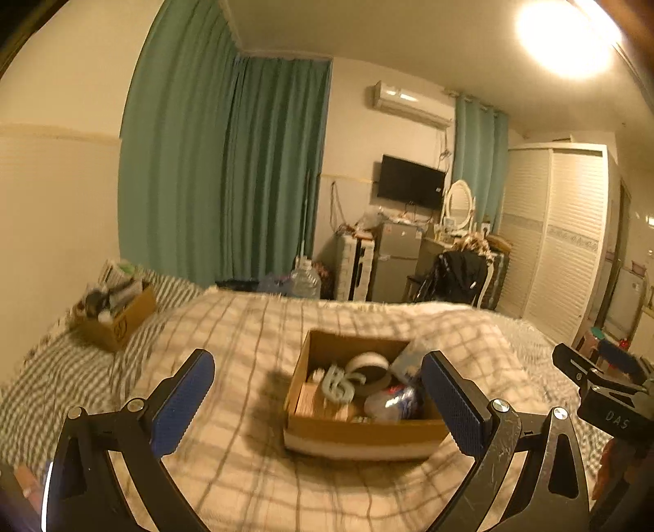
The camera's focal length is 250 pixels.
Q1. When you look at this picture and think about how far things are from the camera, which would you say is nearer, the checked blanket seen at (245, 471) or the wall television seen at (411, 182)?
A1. Looks like the checked blanket.

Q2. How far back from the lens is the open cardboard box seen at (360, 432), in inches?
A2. That's 9.7 inches.

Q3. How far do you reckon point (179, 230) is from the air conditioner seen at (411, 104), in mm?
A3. It's about 2296 millimetres.

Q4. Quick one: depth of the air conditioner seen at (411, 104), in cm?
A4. About 187.2 centimetres from the camera.

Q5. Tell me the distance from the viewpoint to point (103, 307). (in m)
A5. It's 0.411 metres away.

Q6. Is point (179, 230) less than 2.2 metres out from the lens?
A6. Yes.

